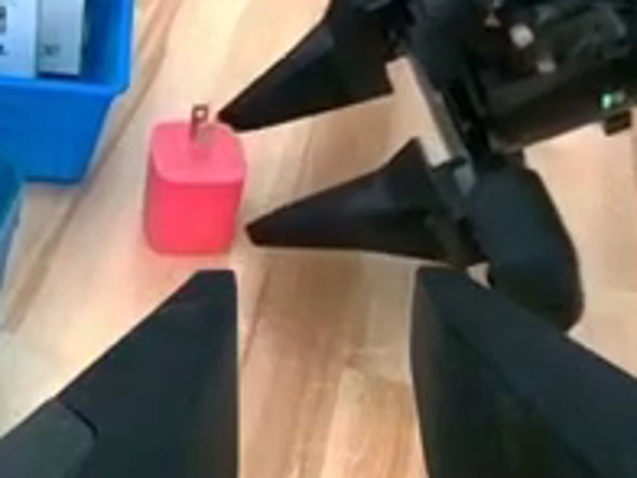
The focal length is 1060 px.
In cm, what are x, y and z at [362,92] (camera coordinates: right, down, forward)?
(1.7, -6.0, 43.0)

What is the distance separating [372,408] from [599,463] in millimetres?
301

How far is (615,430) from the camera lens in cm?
7.4

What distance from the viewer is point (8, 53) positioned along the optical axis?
42.0 centimetres

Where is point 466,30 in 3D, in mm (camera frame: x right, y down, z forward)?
(47, -68, 341)

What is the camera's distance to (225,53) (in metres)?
0.505

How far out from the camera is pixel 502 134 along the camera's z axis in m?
0.372

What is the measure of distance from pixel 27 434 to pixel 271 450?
282mm

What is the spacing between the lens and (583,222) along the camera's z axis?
46.4 cm

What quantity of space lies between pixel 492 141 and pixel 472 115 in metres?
0.011

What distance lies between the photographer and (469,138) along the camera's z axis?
37.0cm

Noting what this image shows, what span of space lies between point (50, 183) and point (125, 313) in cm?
7.3

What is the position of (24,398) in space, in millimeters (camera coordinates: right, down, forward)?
(-95, 51, 339)

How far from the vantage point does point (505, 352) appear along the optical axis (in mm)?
86

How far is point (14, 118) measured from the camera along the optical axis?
1.251ft

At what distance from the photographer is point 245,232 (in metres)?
0.389

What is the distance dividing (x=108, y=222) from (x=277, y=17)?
18.0 cm

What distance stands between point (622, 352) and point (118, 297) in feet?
0.622
